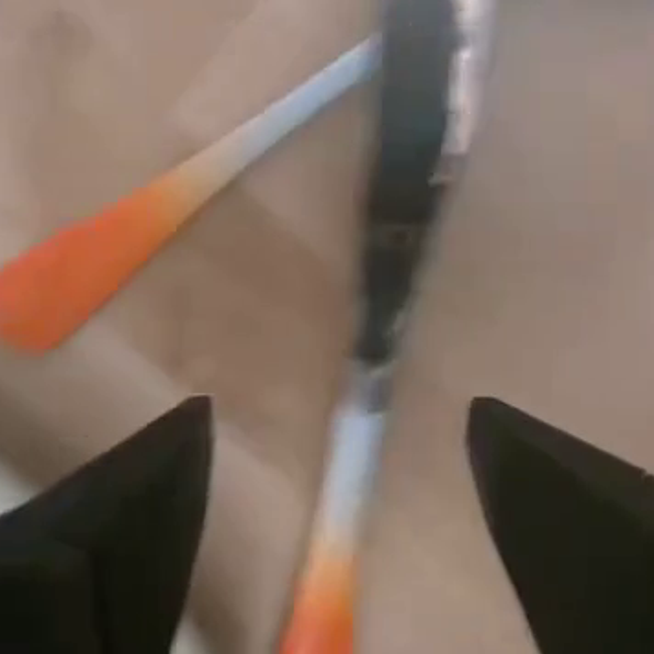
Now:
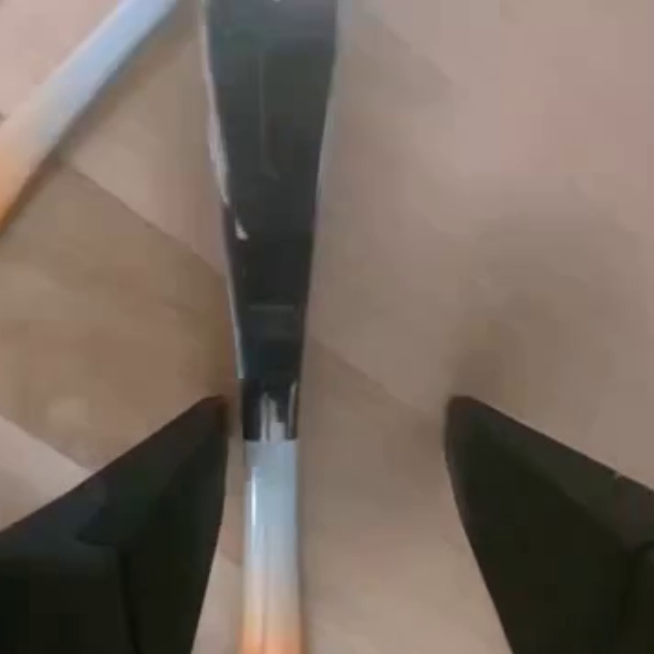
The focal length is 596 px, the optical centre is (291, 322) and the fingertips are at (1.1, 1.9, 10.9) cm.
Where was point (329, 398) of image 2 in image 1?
[411, 386]
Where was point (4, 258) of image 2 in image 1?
[179, 250]
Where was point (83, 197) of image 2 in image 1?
[250, 215]
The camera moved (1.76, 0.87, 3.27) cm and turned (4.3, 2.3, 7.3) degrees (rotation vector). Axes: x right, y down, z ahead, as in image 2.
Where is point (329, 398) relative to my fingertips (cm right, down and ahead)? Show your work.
In image 1: (411, 386)
Lens distortion: small
Corrected for the turn = (411, 386) rotated by (-4.3, -2.3, -7.3) degrees = (397, 417)
Parallax in x = 397 − 329 = 68 px
Pixels from centre = 397 − 291 = 106 px
Depth = (focal length × move right − pixels from centre × move ahead) ÷ parallax = (596 × 1.76 − 106 × 3.27) ÷ 68 = (1048.96 − 346.62) ÷ 68 = 702.34 ÷ 68 = 10.3 cm
Right of the camera = (x − centre x) × depth ÷ focal length = (329 − 291) × 10.3 ÷ 596 = 0.7 cm
Down from the camera = (y − centre y) × depth ÷ focal length = (398 − 322) × 10.3 ÷ 596 = 1.3 cm
Offset = (right, down, depth) − fingertips = (0.7, 1.3, 10.3) − (1.1, 1.9, 10.9) = (-0.4, -0.6, -0.6) cm
Between the fingers? yes
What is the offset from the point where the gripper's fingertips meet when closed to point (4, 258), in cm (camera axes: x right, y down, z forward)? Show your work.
In image 1: (179, 250)
Lens distortion: small
Corrected for the turn = (179, 250) rotated by (-4.3, -2.3, -7.3) degrees = (149, 311)
Parallax in x = 149 − 4 = 145 px
Pixels from centre = 149 − 291 = -142 px
Depth = (focal length × move right − pixels from centre × move ahead) ÷ parallax = (596 × 1.76 − (-142) × 3.27) ÷ 145 = (1048.96 − (-464.34)) ÷ 145 = 1513.3 ÷ 145 = 10.4 cm
Right of the camera = (x − centre x) × depth ÷ focal length = (4 − 291) × 10.4 ÷ 596 = -5.0 cm
Down from the camera = (y − centre y) × depth ÷ focal length = (258 − 322) × 10.4 ÷ 596 = -1.1 cm
Offset = (right, down, depth) − fingertips = (-5.0, -1.1, 10.4) − (1.1, 1.9, 10.9) = (-6.1, -3.0, -0.5) cm
Between the fingers? no
